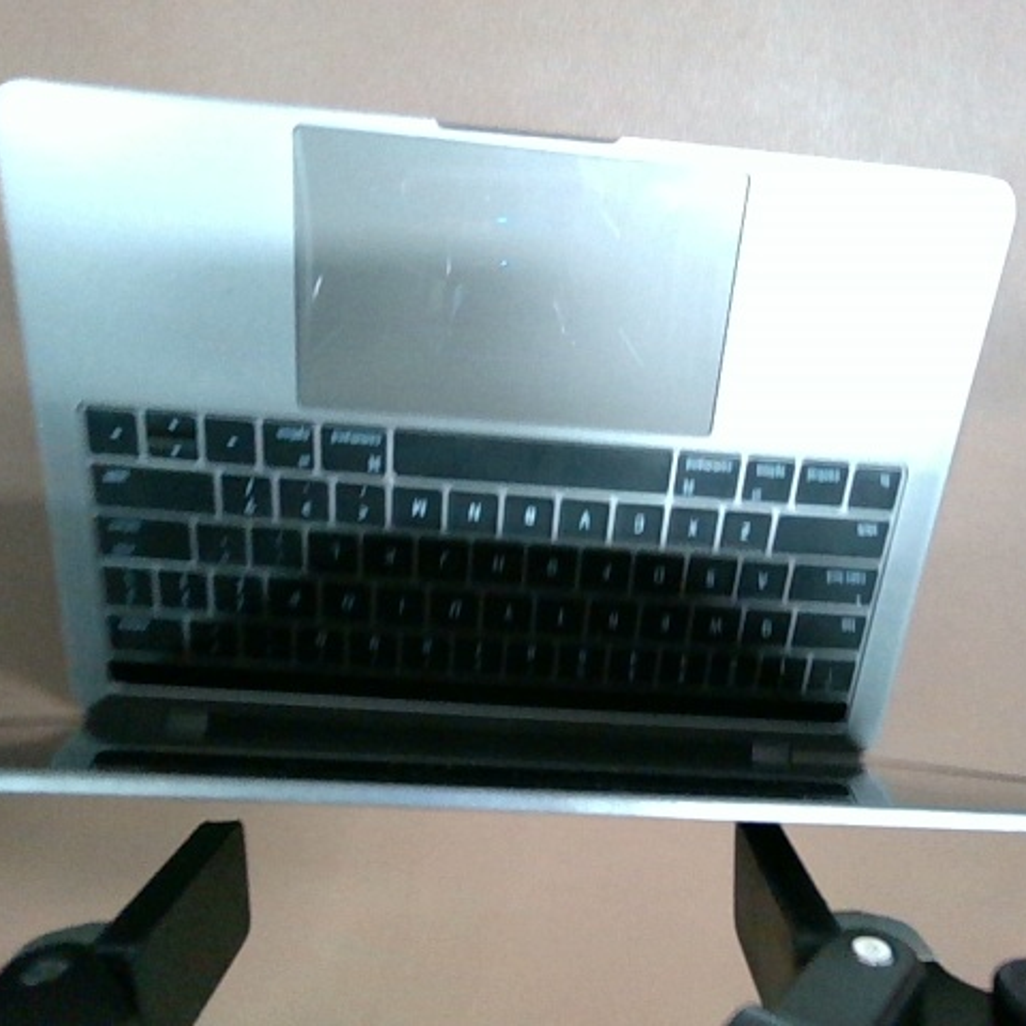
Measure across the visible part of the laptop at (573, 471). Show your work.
Real span ≈ 30.3 cm
Edges: (38, 421), (938, 506)
Apparent span = √((938 − 38)² + (506 − 421)²) = 904 px
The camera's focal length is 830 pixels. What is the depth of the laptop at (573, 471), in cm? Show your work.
Distance = focal length × real span / apparent span = 830 × 30.3 / 904 = 27.8 cm
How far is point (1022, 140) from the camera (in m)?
0.253
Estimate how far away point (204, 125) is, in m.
0.237
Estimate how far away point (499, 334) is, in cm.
26.1
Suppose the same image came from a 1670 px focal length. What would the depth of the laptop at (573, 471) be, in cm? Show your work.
Distance = focal length × real span / apparent span = 1670 × 30.3 / 904 = 56.0 cm
